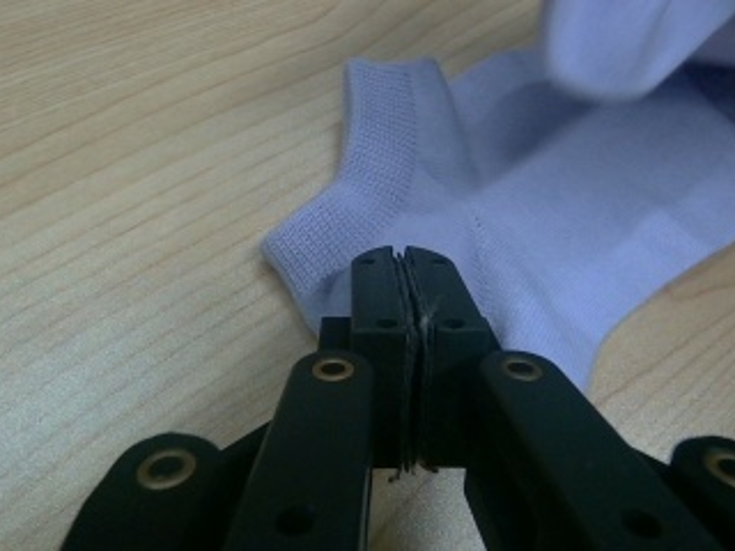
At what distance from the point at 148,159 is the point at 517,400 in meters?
0.106

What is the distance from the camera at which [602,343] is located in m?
0.119

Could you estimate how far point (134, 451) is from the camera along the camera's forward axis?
5.8 centimetres

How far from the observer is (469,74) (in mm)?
143

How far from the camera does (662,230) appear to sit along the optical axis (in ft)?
0.435

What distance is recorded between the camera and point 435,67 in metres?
0.124

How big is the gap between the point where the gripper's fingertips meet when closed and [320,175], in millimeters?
41

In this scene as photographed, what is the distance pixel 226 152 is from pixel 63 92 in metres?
0.047

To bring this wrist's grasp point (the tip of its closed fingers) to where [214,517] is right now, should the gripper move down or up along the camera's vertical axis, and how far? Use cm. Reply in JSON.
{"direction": "down", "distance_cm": 1.9}

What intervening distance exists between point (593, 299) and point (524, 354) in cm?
6.4

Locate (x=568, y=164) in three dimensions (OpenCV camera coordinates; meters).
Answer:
(0.052, -0.029, 0.130)

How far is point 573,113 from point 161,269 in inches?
4.53

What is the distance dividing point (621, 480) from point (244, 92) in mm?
128

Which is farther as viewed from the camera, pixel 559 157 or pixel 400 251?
pixel 559 157

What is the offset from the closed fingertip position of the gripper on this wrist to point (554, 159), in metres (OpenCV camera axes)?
(0.042, -0.037, 0.015)

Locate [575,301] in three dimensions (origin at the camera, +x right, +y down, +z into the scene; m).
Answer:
(0.048, 0.006, 0.116)

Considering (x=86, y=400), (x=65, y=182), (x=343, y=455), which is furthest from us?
(x=65, y=182)

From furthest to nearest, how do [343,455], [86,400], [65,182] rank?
[65,182]
[86,400]
[343,455]

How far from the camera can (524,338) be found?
98mm

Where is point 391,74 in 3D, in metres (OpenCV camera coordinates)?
(0.006, -0.048, 0.118)

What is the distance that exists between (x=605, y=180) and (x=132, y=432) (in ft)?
0.421

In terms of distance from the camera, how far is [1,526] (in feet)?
0.281

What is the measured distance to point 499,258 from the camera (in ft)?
0.351

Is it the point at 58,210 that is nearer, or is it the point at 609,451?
the point at 609,451

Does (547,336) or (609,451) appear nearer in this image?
(609,451)

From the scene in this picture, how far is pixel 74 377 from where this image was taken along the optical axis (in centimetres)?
9.8

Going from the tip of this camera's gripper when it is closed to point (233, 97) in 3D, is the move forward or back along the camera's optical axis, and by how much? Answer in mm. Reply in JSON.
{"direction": "forward", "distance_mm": 22}
